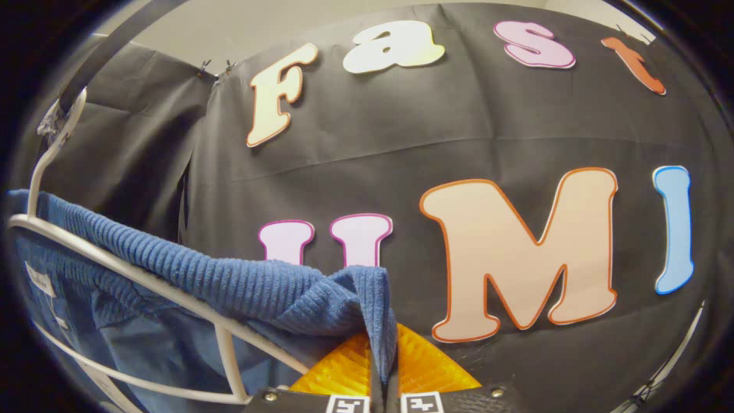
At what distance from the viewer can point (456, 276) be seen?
0.36m

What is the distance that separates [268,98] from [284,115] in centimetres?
12.4

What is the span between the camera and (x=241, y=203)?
22.39 inches

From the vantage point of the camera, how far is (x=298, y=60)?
1.912 feet

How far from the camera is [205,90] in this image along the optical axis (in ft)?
2.31

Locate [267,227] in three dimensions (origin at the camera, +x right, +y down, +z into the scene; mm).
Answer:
(-222, 50, 519)

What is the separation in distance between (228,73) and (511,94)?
100.3 cm

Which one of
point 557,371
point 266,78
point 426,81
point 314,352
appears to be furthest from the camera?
point 266,78

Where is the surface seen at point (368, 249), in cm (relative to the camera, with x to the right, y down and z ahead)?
(0.2, 8.4, 42.7)

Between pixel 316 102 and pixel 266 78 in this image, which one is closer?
pixel 316 102

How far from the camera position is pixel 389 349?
0.307 ft

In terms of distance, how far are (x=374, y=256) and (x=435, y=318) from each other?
0.521 ft

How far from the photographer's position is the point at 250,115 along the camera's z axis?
0.63 meters

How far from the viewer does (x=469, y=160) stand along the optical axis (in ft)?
1.25

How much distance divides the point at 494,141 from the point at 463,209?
14.9cm

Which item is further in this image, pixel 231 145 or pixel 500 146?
pixel 231 145

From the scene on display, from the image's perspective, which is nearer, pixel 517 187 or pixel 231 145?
pixel 517 187

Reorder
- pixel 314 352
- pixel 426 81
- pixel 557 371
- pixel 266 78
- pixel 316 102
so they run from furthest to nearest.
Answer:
pixel 266 78 → pixel 316 102 → pixel 426 81 → pixel 557 371 → pixel 314 352

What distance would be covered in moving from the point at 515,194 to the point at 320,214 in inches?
14.04

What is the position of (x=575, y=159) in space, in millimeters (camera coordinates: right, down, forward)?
(356, -103, 308)

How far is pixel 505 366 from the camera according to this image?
0.29 meters

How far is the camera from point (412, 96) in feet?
1.45

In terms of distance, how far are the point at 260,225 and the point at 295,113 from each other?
31.5 centimetres
